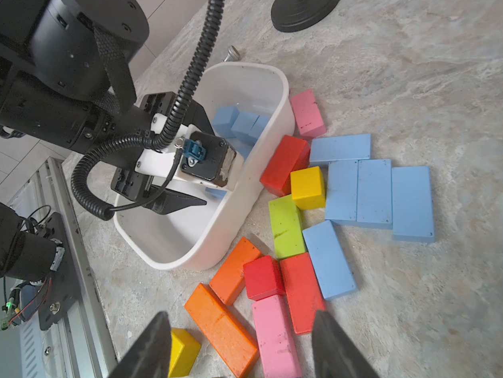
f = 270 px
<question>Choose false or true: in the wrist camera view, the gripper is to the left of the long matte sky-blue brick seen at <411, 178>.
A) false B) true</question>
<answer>B</answer>
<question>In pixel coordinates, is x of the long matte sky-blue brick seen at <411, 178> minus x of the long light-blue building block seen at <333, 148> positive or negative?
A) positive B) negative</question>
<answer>A</answer>
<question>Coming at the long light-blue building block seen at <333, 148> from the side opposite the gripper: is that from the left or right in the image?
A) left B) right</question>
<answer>B</answer>
